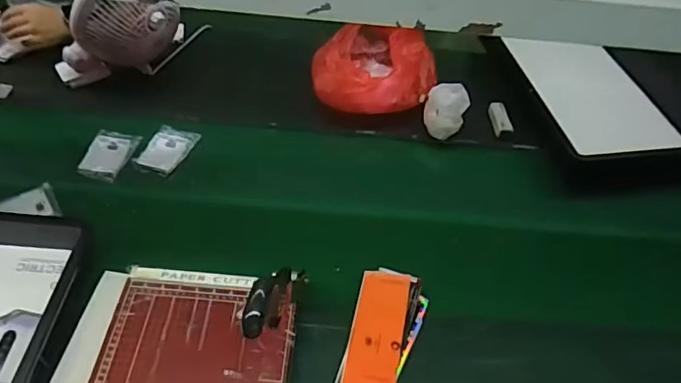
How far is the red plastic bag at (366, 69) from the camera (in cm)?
111.0
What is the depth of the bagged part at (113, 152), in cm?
97.9
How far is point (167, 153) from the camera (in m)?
0.997
